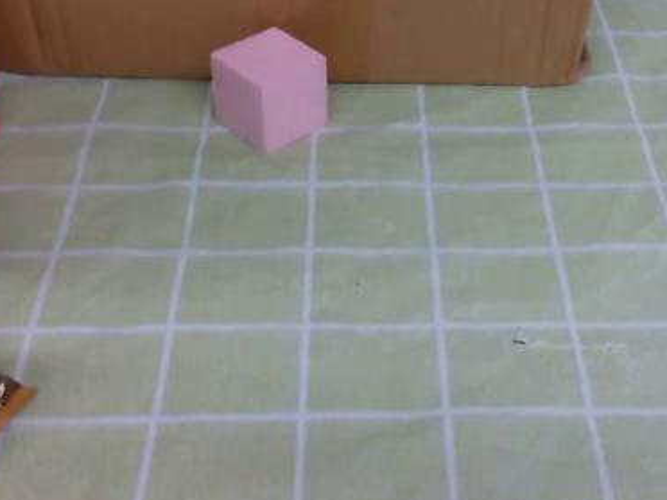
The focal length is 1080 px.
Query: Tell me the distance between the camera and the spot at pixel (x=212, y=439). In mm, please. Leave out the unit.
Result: 395
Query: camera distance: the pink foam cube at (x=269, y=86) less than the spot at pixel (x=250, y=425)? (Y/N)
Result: N
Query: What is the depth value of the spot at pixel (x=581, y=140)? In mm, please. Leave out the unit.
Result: 529
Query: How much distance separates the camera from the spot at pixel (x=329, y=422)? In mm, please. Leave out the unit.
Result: 401
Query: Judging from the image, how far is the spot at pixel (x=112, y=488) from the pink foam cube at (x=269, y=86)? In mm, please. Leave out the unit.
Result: 196
